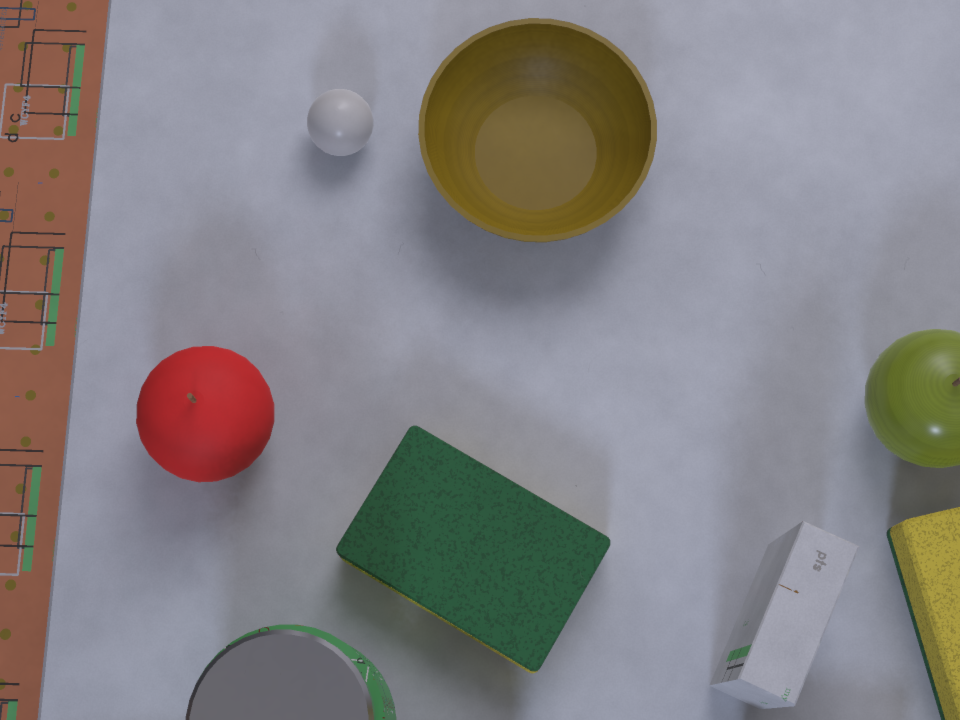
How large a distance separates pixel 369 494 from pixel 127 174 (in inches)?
8.53

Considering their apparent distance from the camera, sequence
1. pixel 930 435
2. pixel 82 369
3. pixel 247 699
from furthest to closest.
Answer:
pixel 82 369, pixel 930 435, pixel 247 699

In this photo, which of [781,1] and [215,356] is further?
[781,1]

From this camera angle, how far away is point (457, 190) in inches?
30.10

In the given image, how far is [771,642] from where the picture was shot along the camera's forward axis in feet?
2.112

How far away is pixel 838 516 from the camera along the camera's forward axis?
74.2 cm

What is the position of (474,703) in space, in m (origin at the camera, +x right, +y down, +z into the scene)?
(-0.003, 0.163, 0.722)

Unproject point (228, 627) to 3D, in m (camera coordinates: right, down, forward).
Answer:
(-0.121, 0.128, 0.731)

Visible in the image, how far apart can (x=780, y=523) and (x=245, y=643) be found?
10.71 inches

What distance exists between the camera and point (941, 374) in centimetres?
69.7

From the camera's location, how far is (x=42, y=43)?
1465mm

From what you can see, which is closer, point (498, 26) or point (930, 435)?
point (930, 435)

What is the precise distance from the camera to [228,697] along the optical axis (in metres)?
0.618

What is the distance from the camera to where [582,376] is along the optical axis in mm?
760

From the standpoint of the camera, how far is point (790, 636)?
644 millimetres

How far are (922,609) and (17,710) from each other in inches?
34.55

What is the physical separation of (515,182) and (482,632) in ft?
0.757
